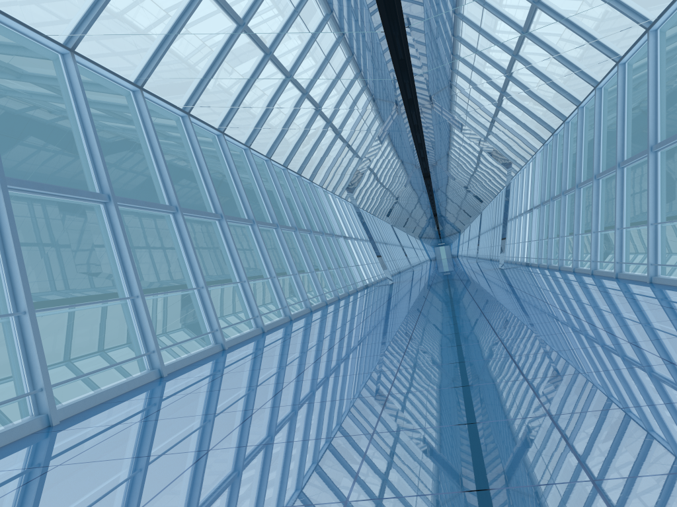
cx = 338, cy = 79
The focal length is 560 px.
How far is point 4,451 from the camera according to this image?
4.08 meters

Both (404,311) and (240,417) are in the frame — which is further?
(404,311)

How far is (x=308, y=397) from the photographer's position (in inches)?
175

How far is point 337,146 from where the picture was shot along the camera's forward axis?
48.5ft

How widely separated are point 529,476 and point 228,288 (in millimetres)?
27410

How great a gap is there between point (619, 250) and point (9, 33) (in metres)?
50.7

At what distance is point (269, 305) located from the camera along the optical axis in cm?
2595

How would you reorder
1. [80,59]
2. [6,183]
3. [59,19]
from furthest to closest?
[80,59] → [59,19] → [6,183]

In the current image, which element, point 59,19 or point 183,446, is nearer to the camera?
point 183,446

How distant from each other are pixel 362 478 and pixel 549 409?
1292mm

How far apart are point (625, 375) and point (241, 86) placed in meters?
7.06

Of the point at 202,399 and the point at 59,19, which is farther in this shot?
the point at 59,19

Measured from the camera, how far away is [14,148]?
44.0m

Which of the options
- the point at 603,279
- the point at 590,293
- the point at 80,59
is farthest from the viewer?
the point at 603,279

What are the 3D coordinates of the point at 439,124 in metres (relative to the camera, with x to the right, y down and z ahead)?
(2.24, 1.00, 12.41)

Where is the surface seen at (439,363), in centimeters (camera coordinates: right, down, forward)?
(92, 259, 510)

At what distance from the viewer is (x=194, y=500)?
2638 mm

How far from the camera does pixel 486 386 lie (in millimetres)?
4011

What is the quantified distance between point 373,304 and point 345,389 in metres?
9.63

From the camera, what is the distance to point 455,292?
545 inches

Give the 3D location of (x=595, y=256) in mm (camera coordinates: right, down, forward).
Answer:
(6146, 4245, 13394)

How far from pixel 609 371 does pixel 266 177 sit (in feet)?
96.6

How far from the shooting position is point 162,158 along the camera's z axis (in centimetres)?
960
